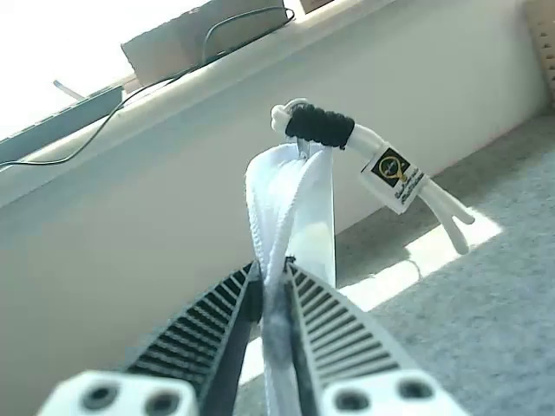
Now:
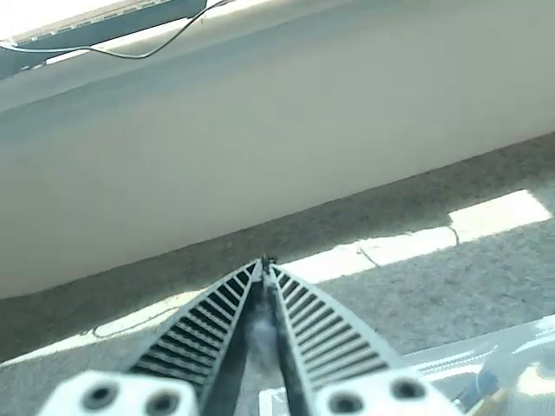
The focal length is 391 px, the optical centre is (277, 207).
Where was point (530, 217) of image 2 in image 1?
[480, 235]
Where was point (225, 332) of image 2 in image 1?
on the gripper
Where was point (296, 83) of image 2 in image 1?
[228, 155]
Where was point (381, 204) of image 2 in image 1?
[340, 253]
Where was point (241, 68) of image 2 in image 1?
[171, 151]
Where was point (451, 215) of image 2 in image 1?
[407, 247]
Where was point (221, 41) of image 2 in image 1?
[145, 130]
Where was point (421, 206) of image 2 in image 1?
[378, 245]
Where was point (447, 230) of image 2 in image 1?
[408, 264]
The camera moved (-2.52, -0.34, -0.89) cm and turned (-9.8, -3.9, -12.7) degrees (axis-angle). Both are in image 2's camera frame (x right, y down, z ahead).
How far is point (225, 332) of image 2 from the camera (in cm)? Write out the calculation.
Same point in image 1: it moves with the camera, so can't triangulate
Estimated depth ≈ 9.7 cm
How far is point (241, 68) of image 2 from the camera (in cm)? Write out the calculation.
Same point in image 1: (171, 151)
Lens distortion: small
With the camera's turn undone = (171, 151) rotated by (9.8, 3.9, 12.7) degrees = (218, 62)
Parallax in x = 218 − 241 = -23 px
Pixels from centre = 218 − 277 = -59 px
Depth = (focal length × move right − pixels from centre × move ahead) / parallax = (391 × (-2.52) − (-59) × (-0.89)) / (-23) = (-985.32 − 52.51) / (-23) = -1037.83 / (-23) = 45.1 cm
